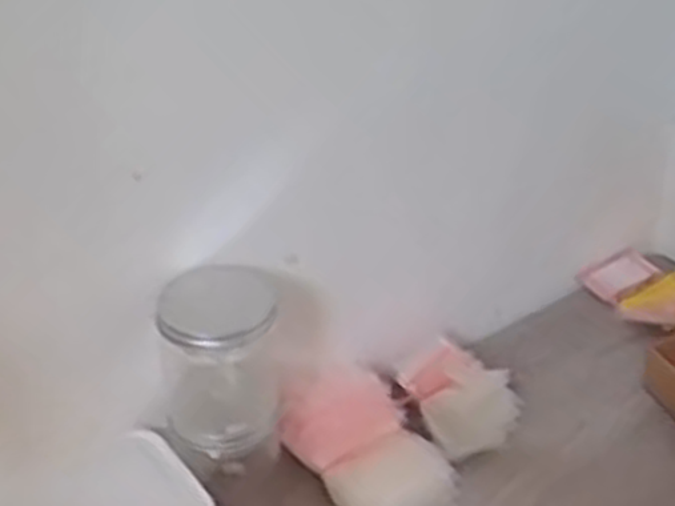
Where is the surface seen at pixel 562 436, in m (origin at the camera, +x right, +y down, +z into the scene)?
(0.226, 0.183, 0.999)

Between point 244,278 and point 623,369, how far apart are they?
483 millimetres

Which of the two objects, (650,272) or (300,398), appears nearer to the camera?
(300,398)

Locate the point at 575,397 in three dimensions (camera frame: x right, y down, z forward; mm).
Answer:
(252, 153, 1050)

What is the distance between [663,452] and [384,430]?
0.291m

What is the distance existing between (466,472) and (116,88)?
0.579 metres

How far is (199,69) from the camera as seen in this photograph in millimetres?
1121

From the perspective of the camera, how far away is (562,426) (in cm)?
100.9

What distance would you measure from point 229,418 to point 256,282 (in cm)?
11.6

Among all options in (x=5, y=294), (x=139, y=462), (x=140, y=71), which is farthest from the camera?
(x=140, y=71)

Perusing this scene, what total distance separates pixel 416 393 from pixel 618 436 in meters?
0.213

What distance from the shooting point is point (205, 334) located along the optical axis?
2.543 ft

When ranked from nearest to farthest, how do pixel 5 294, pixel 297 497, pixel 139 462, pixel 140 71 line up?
pixel 5 294 → pixel 139 462 → pixel 297 497 → pixel 140 71

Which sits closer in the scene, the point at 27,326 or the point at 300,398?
the point at 27,326

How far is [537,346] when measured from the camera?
1127 mm

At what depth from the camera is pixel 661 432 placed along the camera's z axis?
1016 mm

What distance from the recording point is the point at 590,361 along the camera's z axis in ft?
3.624

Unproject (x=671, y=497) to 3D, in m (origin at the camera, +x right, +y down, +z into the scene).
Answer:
(0.322, 0.236, 0.955)

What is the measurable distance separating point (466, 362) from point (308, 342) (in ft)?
0.532

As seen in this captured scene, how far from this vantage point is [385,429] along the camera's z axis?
0.951 meters

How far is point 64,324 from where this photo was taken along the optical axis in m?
0.759

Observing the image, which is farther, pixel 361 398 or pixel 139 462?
pixel 361 398

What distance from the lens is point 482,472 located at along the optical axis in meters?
0.944
